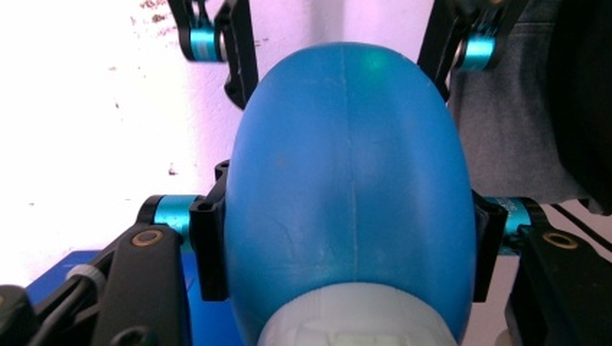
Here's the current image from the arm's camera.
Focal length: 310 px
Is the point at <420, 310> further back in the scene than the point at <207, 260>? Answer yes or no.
No.

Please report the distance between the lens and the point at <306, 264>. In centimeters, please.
It's roughly 6.6 cm from the lens.

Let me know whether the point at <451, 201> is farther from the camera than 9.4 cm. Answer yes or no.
No.

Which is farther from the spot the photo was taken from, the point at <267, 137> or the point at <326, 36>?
The point at <326, 36>, it's more distant.

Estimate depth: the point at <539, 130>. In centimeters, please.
It's roughly 34.8 cm from the lens.

